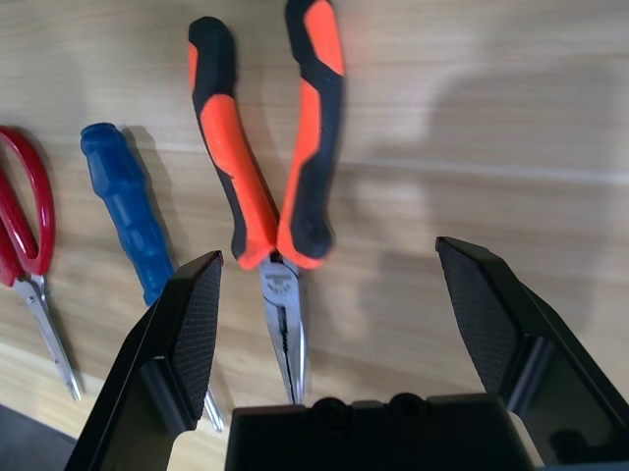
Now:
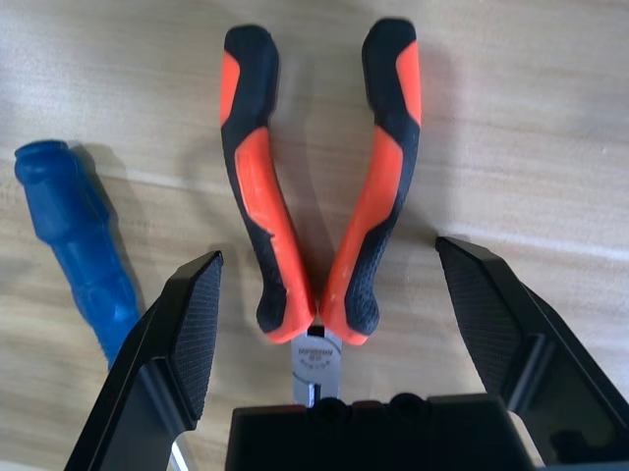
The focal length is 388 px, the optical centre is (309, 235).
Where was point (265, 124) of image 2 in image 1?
[225, 89]
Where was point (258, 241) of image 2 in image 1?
[225, 184]
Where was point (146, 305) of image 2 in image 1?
[172, 247]
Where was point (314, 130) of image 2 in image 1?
[271, 91]
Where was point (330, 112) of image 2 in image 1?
[281, 74]
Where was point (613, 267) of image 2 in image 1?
[553, 188]
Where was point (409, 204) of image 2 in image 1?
[349, 144]
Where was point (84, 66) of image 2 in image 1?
[125, 70]
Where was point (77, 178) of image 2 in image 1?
[119, 149]
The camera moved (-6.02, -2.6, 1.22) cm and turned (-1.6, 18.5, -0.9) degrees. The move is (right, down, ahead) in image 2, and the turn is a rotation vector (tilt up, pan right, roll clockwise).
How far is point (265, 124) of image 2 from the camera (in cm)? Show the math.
Match in image 1: (225, 89)
Lens distortion: small
Without the rotation = (225, 89) rotated by (1.6, -18.5, 0.9) degrees = (79, 53)
Parallax in x = 79 - 265 = -186 px
Pixels from centre = 79 - 309 = -230 px
Depth = (focal length * move right - pixels from centre * move ahead) / parallax = (388 * (-6.02) - (-230) * 1.22) / (-186) = (-2335.76 - (-280.6)) / (-186) = -2055.16 / (-186) = 11.0 cm
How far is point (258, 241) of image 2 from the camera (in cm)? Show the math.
Match in image 1: (225, 184)
Lens distortion: small
Without the rotation = (225, 184) rotated by (1.6, -18.5, 0.9) degrees = (79, 162)
Parallax in x = 79 - 258 = -179 px
Pixels from centre = 79 - 309 = -230 px
Depth = (focal length * move right - pixels from centre * move ahead) / parallax = (388 * (-6.02) - (-230) * 1.22) / (-179) = (-2335.76 - (-280.6)) / (-179) = -2055.16 / (-179) = 11.5 cm
